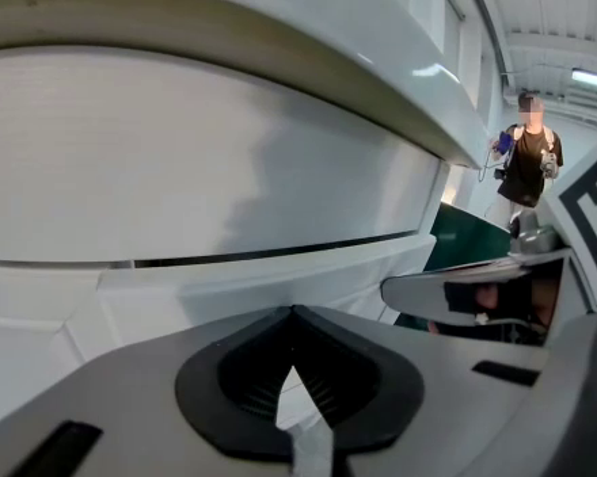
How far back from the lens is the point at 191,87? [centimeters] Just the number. 6.6
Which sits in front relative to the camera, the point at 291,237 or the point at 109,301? point at 109,301
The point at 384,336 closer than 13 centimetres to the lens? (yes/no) Yes.
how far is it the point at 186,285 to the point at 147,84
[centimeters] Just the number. 9.0
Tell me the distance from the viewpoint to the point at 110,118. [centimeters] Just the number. 5.4
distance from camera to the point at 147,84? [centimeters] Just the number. 5.6
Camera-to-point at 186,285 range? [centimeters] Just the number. 9.0
